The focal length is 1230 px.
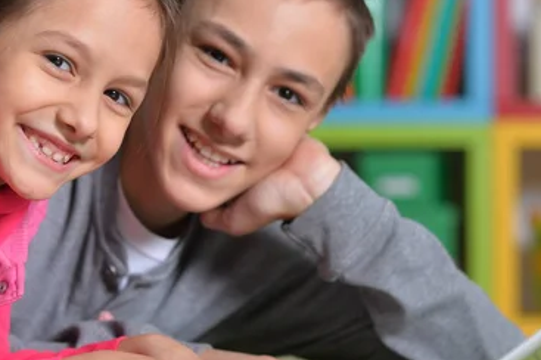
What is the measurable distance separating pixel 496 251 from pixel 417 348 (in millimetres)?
1148

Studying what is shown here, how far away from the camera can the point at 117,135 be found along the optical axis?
1.08m

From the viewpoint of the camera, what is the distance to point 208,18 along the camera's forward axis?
1.31 metres

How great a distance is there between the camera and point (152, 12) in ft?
3.57

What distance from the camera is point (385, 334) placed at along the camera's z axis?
1.35 meters

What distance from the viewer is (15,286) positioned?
1117mm

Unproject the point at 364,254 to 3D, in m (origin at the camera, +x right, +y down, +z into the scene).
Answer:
(0.10, 0.08, 1.30)

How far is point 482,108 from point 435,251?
3.77 ft

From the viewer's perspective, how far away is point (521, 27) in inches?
113

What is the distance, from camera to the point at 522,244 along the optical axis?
9.56 ft

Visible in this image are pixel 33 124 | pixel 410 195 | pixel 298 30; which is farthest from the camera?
pixel 410 195

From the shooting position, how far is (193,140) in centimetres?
130

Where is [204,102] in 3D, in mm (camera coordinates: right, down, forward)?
(-69, -80, 1283)

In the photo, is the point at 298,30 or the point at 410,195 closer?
the point at 298,30

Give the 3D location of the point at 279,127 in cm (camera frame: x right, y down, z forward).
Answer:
(1, -5, 129)

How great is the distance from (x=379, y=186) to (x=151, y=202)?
1166 millimetres

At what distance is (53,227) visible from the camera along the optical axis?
1.34 metres

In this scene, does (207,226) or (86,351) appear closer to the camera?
(86,351)

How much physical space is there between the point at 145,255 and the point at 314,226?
206 mm

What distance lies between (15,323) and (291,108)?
377mm

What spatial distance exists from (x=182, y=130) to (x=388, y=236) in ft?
0.81

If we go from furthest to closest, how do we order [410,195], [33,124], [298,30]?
[410,195], [298,30], [33,124]

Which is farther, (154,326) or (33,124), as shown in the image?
(154,326)
